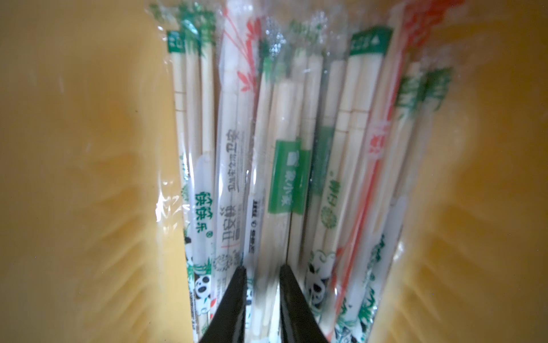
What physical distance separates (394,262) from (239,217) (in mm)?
90

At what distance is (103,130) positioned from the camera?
72 mm

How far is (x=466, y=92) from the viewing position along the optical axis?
0.244 feet

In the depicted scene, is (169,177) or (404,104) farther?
(169,177)

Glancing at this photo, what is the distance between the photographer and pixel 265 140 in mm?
75

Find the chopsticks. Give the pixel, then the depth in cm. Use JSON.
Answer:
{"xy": [341, 133], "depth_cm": 6.7}

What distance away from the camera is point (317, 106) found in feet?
0.23

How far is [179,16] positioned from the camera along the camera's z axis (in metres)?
0.06

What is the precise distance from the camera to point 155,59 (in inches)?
3.04

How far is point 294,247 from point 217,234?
0.113ft

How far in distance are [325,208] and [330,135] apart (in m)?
0.03

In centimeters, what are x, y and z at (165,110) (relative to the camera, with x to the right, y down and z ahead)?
(-4.5, -2.4, 8.5)

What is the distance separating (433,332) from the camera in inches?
3.38

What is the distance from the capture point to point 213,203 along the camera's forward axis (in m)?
0.08

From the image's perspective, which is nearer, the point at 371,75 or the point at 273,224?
the point at 371,75

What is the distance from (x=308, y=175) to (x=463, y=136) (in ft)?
0.21

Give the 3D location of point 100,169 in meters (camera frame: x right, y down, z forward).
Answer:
(-0.063, 0.000, 0.073)
